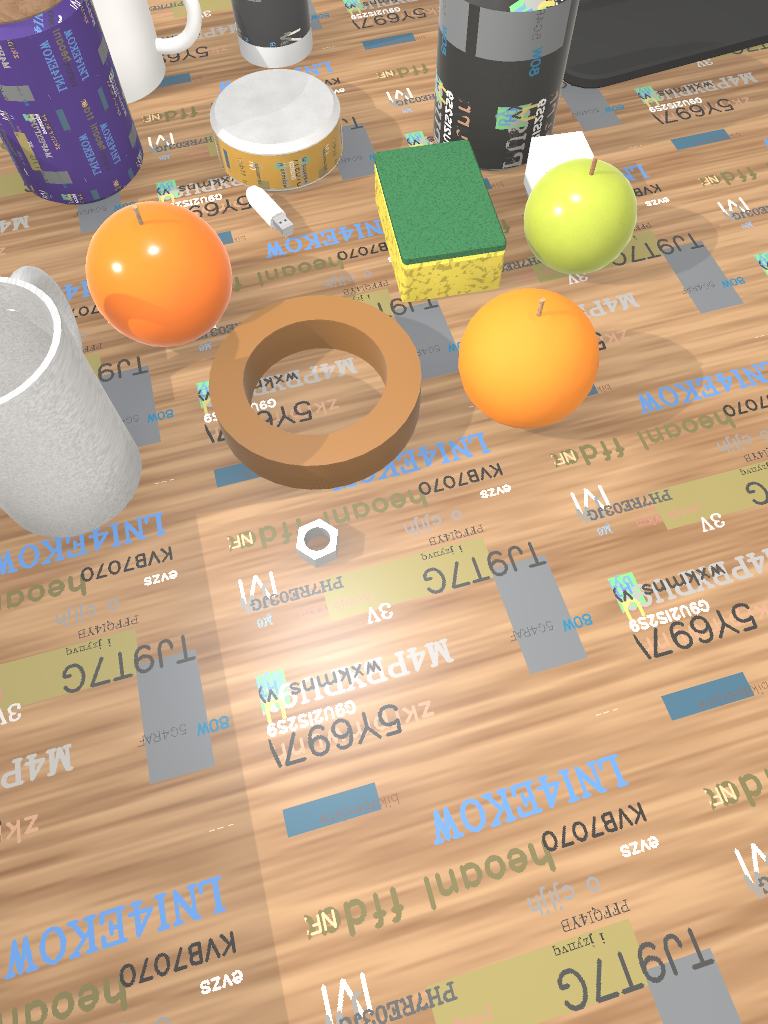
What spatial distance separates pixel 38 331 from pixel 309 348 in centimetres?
14.5

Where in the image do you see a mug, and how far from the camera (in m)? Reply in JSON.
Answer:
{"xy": [56, 418], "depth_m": 0.304}

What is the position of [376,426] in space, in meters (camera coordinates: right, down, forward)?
(-0.004, -0.043, 0.369)

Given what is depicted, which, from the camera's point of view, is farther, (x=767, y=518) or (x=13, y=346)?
(x=767, y=518)

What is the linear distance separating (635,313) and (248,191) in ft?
0.838

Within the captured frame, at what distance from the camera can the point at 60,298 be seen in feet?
1.187

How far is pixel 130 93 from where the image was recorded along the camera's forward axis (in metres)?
0.526

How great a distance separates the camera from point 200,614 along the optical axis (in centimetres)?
34.9

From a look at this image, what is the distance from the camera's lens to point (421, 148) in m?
0.448

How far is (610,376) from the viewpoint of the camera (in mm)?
411

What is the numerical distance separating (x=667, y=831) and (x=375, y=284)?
13.00 inches

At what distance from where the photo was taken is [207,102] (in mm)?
530

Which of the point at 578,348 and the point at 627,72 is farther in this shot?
the point at 627,72

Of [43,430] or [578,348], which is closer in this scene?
[43,430]

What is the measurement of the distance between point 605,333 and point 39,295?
0.979 feet

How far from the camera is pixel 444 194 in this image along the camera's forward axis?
1.406ft

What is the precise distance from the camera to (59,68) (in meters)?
0.405

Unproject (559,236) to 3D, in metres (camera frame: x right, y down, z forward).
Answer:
(0.098, -0.154, 0.408)
